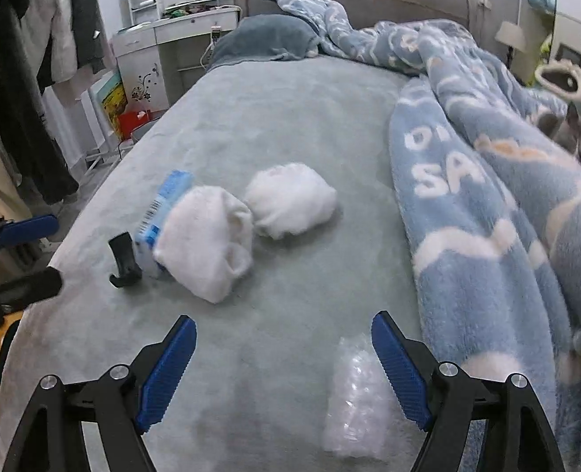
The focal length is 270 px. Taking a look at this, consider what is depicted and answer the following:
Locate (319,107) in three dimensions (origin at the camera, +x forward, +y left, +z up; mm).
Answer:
(418, -50, 216)

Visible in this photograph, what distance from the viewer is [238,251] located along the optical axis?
0.563 feet

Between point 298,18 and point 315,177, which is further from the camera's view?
point 298,18

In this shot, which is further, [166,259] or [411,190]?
[411,190]

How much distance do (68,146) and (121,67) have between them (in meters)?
0.61

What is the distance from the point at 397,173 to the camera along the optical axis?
0.24m

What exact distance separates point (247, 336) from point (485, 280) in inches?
5.92

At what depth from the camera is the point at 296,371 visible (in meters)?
0.14

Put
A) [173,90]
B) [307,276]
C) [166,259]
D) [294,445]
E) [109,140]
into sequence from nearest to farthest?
[294,445] → [166,259] → [307,276] → [109,140] → [173,90]

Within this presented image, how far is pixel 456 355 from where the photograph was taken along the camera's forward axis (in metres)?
0.12

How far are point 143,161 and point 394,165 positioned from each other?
1.032 ft

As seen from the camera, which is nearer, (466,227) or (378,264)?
(466,227)

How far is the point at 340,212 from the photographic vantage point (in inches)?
9.25

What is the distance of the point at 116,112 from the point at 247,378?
5.663 ft

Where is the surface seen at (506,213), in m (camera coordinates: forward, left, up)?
(0.144, -0.151, 0.016)

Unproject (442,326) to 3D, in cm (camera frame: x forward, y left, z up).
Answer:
(13.4, -8.9, -5.2)

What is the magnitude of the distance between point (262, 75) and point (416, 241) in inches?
23.64

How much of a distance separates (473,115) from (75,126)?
1.62 metres

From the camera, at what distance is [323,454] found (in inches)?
4.25

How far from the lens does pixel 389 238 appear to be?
21.2cm

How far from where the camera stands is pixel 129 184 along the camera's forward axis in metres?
0.28

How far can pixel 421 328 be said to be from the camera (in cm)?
14.9

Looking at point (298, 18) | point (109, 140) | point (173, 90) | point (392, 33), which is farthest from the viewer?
point (173, 90)
